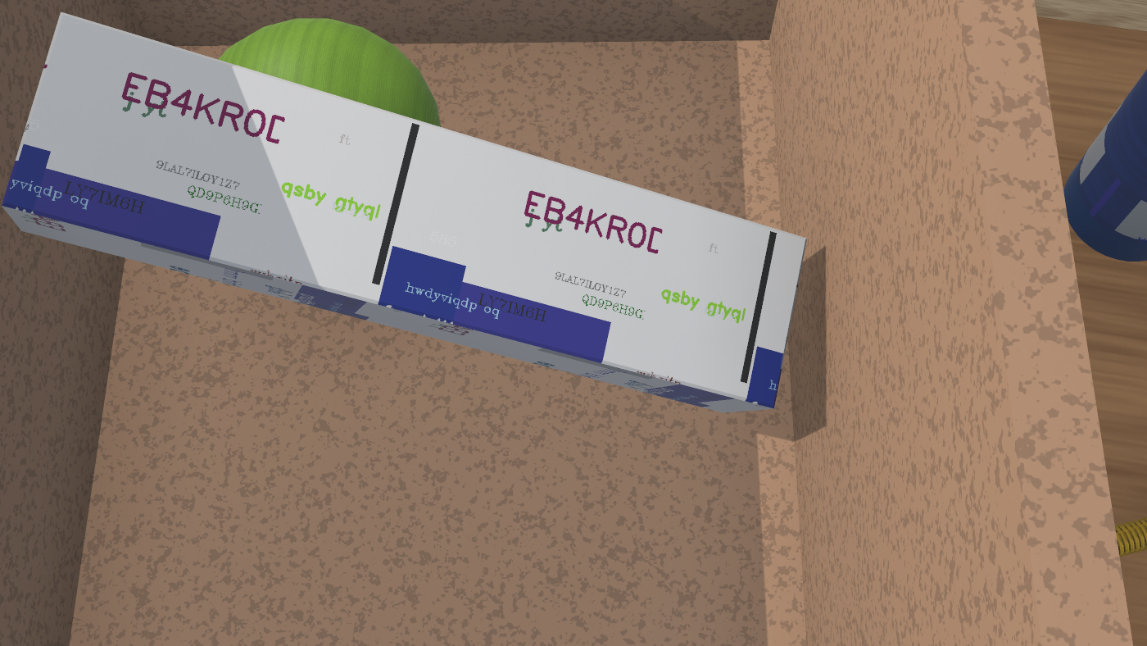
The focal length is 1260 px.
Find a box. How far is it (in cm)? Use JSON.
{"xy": [398, 221], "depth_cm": 32.0}
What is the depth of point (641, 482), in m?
0.415
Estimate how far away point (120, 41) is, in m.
0.305
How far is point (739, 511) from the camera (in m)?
0.411
